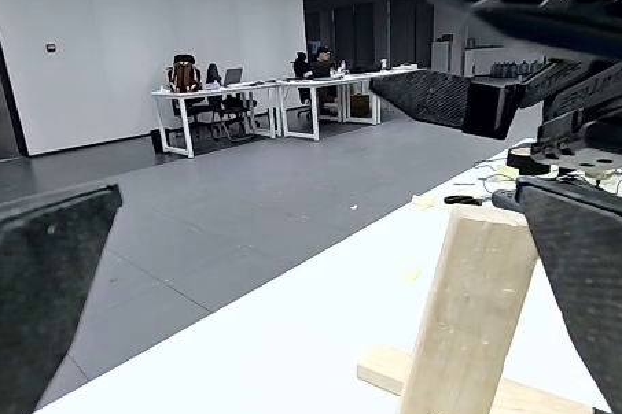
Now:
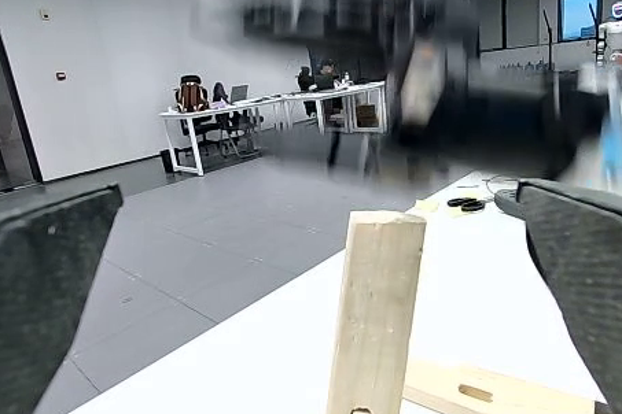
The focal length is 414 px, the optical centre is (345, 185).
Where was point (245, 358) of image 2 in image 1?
[241, 349]
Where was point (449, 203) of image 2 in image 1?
[445, 200]
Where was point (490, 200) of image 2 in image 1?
[487, 199]
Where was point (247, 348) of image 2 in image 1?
[244, 339]
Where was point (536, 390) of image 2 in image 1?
[535, 395]
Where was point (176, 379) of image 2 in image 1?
[170, 367]
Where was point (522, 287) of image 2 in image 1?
hidden
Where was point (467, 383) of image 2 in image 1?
hidden
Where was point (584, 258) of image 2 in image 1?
on the gripper
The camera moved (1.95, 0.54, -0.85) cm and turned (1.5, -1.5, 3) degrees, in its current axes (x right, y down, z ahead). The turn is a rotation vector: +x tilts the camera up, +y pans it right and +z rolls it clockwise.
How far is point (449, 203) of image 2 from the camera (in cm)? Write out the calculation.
Match in image 1: (445, 200)
Lens distortion: small
Without the rotation = (445, 200) rotated by (-1.5, 1.5, -3) degrees = (458, 205)
Disparity in x = 458 - 449 = 9 px, too small to triangulate
Estimated depth ≈ 92.1 cm
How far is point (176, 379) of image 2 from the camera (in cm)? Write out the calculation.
Match in image 1: (170, 367)
Lens distortion: small
Without the rotation = (170, 367) rotated by (-1.5, 1.5, -3) degrees = (191, 387)
Disparity in x = 191 - 176 = 15 px
Pixels from centre = 191 - 345 = -154 px
Depth = (focal length · move right - pixels from centre · move ahead) / disparity = (414 · 1.95 - (-154) · (-0.85)) / 15 = (807.3 - 130.9) / 15 = 676.4 / 15 = 45.1 cm
